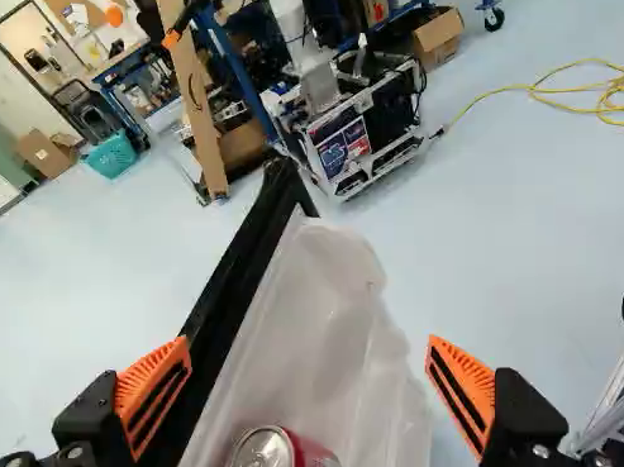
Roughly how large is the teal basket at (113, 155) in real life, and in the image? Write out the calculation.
Real span ≈ 49.4 cm
Edges: (95, 169), (130, 144)
Apparent span = √((130 - 95)² + (169 - 144)²) = 43 px
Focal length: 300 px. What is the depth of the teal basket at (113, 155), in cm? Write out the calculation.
Depth = focal length · real span / apparent span = 300 · 49.4 / 43 = 344.7 cm
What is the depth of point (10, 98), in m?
4.944
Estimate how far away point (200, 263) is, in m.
1.765
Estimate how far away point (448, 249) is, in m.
1.149
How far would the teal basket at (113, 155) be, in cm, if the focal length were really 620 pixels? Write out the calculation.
Depth = focal length · real span / apparent span = 620 · 49.4 / 43 = 712.3 cm
